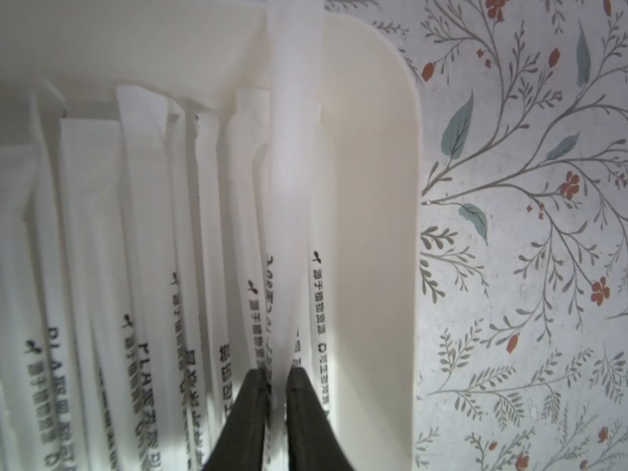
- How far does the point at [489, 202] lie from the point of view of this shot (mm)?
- 145 millimetres
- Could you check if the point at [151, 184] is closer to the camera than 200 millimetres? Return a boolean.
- true
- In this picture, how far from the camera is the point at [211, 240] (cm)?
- 9.0 centimetres
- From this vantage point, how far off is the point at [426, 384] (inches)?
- 5.6 inches
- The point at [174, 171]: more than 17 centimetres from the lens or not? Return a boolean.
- false
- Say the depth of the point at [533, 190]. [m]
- 0.154 metres
